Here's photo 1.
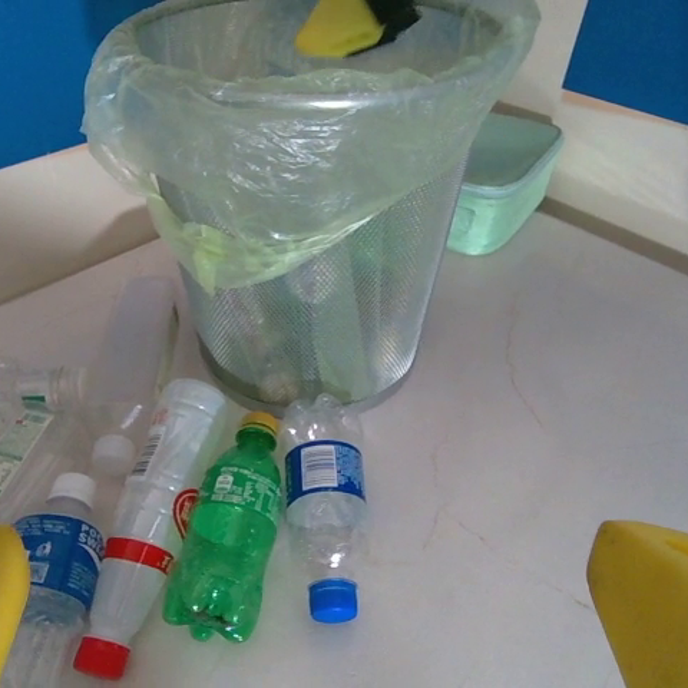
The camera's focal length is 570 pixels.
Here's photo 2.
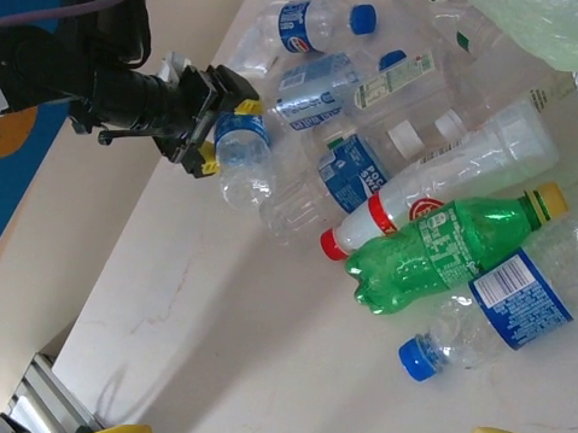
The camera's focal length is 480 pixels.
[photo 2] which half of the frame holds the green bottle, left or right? right
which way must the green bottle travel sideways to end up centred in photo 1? right
